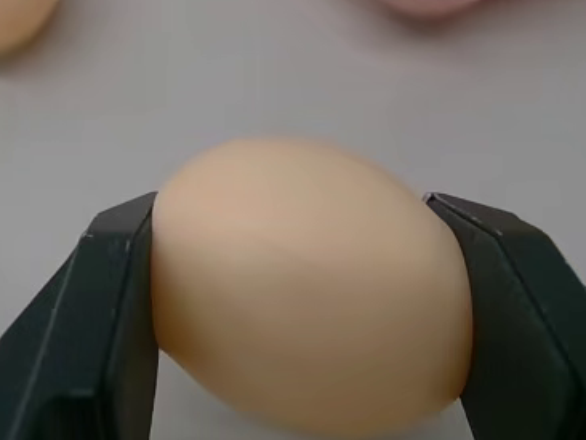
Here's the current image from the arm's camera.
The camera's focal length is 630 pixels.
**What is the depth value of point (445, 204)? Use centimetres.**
Roughly 9.4 centimetres

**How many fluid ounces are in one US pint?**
16 US fluid ounces

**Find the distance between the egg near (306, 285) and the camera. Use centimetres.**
Roughly 7.7 centimetres

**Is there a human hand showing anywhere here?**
No, none is visible.

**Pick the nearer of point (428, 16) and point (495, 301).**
Point (495, 301)

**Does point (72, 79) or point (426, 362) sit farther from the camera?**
Point (72, 79)

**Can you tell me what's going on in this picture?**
A smooth, tan, egg-shaped object sits between two dark gripper fingers, above a plain grey surface. Parts of two other rounded things, one tan and one pinkish, show blurrily along the top edge.

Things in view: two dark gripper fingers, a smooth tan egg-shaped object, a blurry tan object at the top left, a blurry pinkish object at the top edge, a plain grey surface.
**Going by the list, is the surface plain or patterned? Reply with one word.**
Plain

